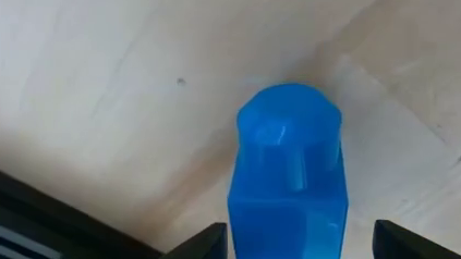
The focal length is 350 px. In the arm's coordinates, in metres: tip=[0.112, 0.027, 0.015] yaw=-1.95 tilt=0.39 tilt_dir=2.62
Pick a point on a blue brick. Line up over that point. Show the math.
Blue brick: at (288, 207)
Where the gripper would land: (298, 232)
Error right in the image ~ -0.004 m
Error up in the image ~ 0.018 m
Image right, in the arm's axes = (cos(yaw), sin(yaw)) = (cos(-1.95), sin(-1.95)) = (-0.370, -0.929)
Image up, in the arm's axes = (-sin(yaw), cos(yaw)) = (0.929, -0.370)
Move = error right * image right + error up * image up = -0.004 * (-0.370, -0.929) + 0.018 * (0.929, -0.370) = (0.018, -0.003) m
New position = tip + move = (0.112, 0.027) + (0.018, -0.003) = (0.130, 0.024) m
Distance to move = sqrt(0.018**2 + (-0.003)**2) = 0.018 m
Lined up before moving (within 0.02 m)? 0.018 < 0.02, so yes
